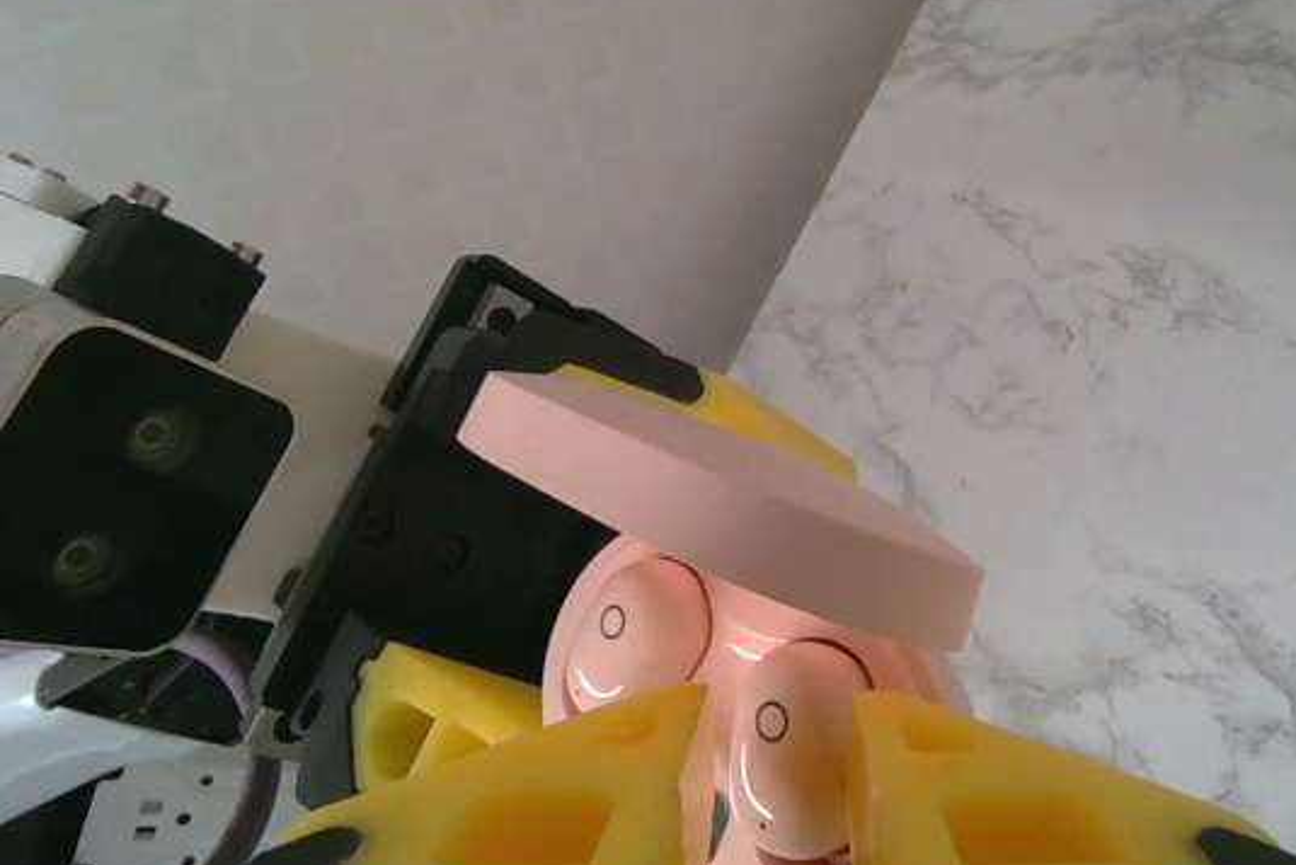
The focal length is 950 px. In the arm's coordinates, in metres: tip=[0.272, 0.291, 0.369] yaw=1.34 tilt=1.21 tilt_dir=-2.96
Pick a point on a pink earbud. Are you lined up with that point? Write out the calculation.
Pink earbud: at (793, 701)
Spot straight below the gripper: (810, 720)
Gap right in the picture ≈ -0.002 m
Gap up in the picture ≈ 0.001 m
Picture right, in the arm's axes = (cos(yaw), sin(yaw)) = (cos(1.34), sin(1.34)) = (0.229, 0.973)
Picture up, in the arm's axes = (-sin(yaw), cos(yaw)) = (-0.973, 0.229)
Move = gap right · picture right + gap up · picture up = -0.002 · (0.229, 0.973) + 0.001 · (-0.973, 0.229) = (-0.001, -0.002) m
New position = tip + move = (0.272, 0.291) + (-0.001, -0.002) = (0.271, 0.289) m
Distance to move = √((-0.001)² + (-0.002)²) = 0.002 m
Lined up (within 0.02 m)? 0.002 < 0.02, so yes
